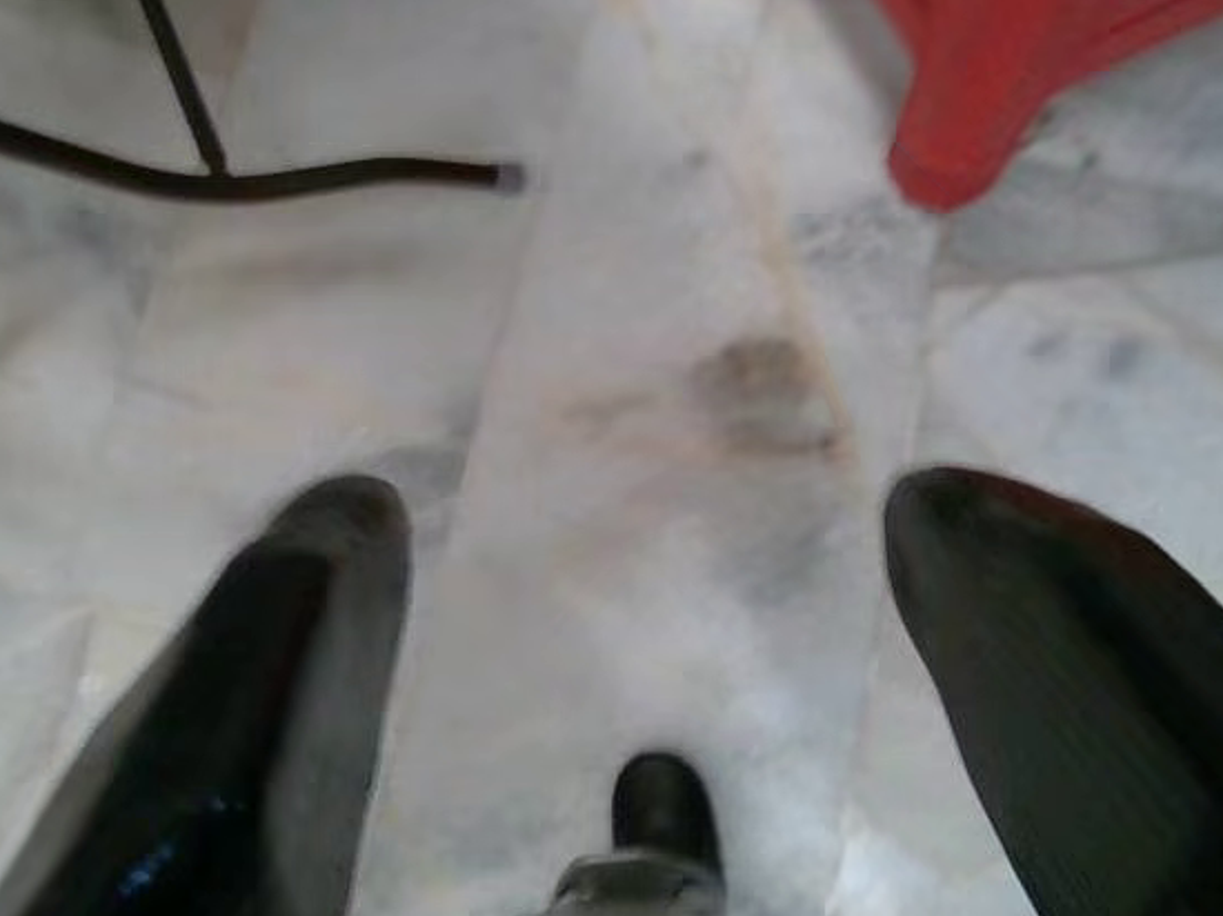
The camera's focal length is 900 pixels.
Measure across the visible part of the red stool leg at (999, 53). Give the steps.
Actual size: about 7.9 cm
Edge pixels: (933, 24), (1057, 79)
Apparent size = sqrt((1057 - 933)^2 + (79 - 24)^2) = 136 px
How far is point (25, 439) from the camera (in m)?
0.751
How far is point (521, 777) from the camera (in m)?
0.606
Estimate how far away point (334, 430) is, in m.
0.691
